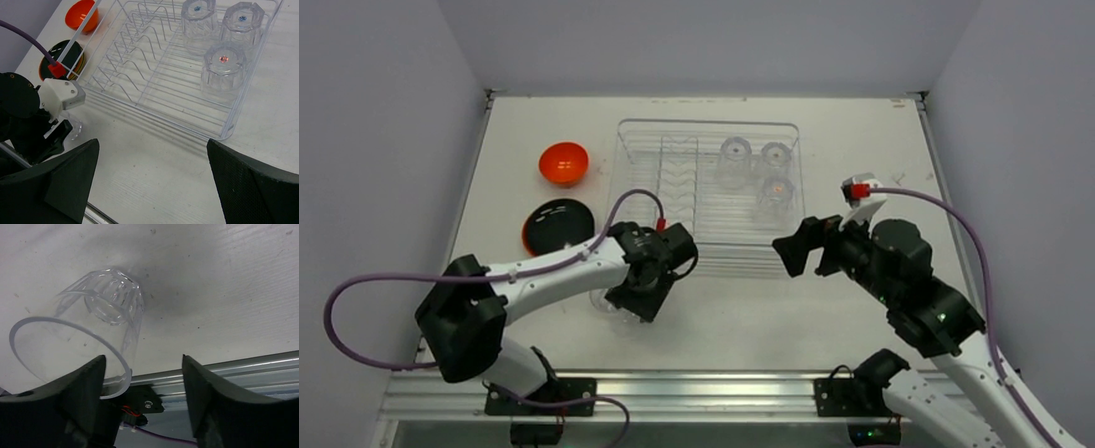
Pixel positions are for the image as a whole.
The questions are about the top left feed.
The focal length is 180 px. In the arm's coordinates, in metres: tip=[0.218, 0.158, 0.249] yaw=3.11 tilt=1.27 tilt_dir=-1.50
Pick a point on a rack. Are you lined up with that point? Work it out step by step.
Rack: at (154, 105)
Where the gripper would land if lowered vertically: (191, 165)
Error right in the image ≈ -0.073 m
Error up in the image ≈ 0.141 m
Image right, in the arm's axes = (cos(yaw), sin(yaw)) = (cos(3.11), sin(3.11)) = (-1.000, 0.032)
Image up, in the arm's axes = (-sin(yaw), cos(yaw)) = (-0.032, -1.000)
Move = error right × image right + error up × image up = -0.073 × (-1.000, 0.032) + 0.141 × (-0.032, -1.000) = (0.068, -0.143) m
New position = tip + move = (0.218, 0.158) + (0.068, -0.143) = (0.286, 0.015) m
Length of the move = √(0.068² + (-0.143)²) = 0.158 m
Lined up (within 0.02 m)? 0.158 ≥ 0.02, so no
